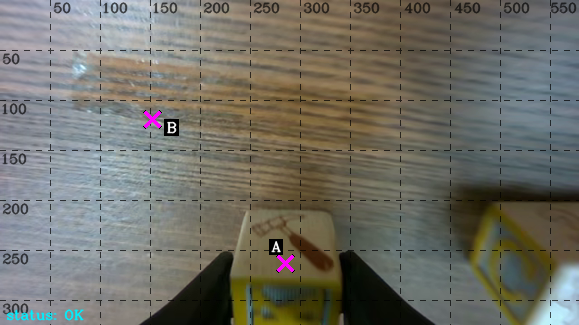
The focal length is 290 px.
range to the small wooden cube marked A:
3 in
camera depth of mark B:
4 in
